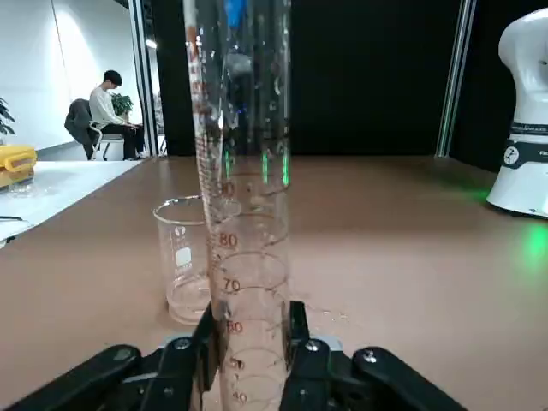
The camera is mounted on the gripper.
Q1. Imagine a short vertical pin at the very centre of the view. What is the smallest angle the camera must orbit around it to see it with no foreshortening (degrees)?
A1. 19

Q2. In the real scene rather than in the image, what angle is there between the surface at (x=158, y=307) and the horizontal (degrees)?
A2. 0

